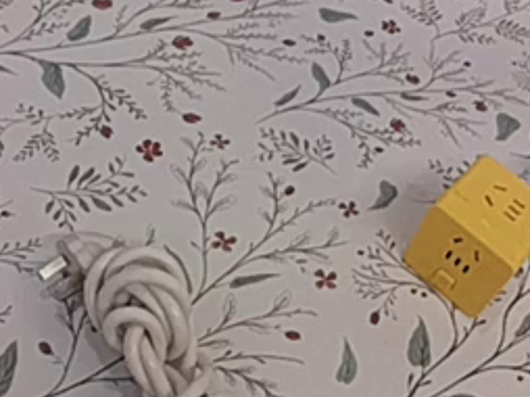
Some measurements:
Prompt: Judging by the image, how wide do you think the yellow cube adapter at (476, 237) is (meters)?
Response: Just about 0.056 metres.

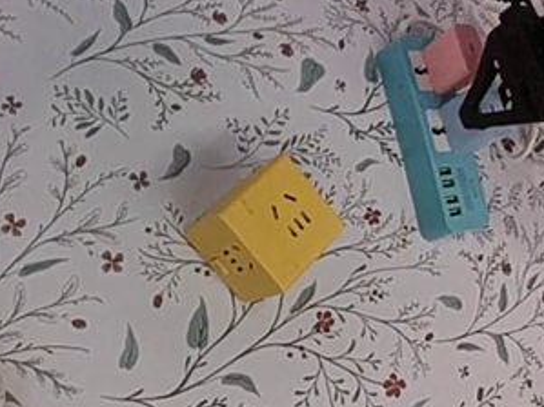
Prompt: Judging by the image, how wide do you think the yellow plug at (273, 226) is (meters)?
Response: Just about 0.076 metres.

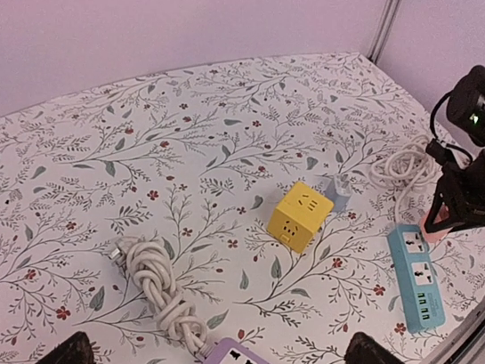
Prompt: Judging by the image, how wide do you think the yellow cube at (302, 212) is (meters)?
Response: Just about 0.057 metres.

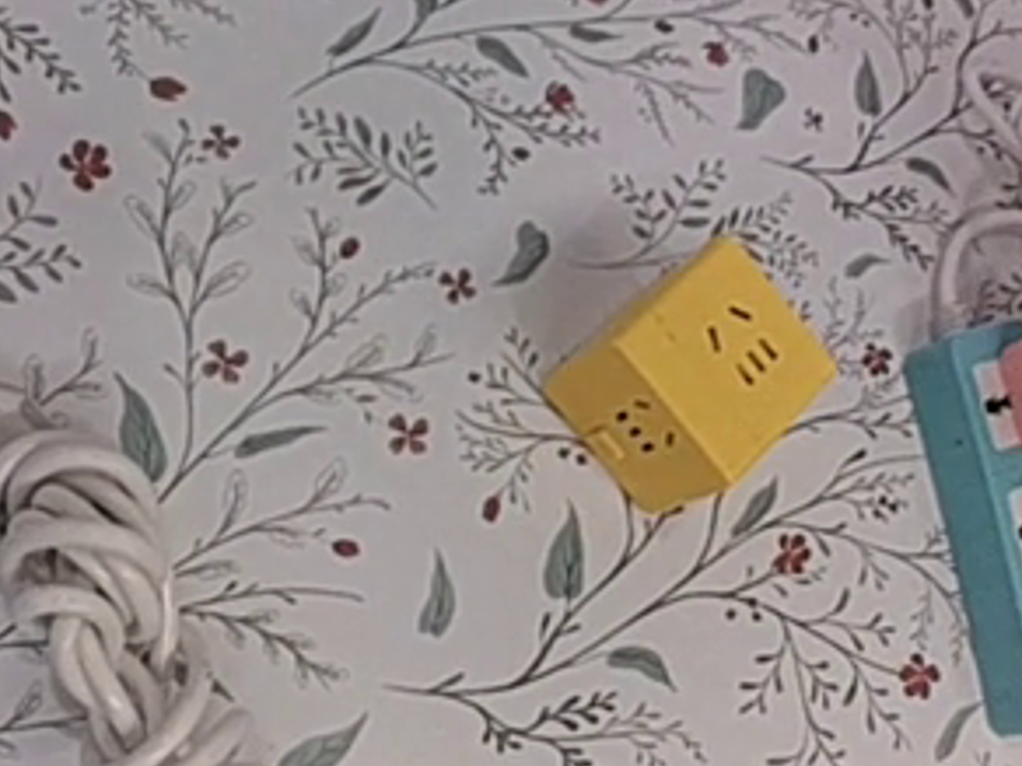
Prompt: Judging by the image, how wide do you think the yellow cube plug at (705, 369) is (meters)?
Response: Just about 0.079 metres.

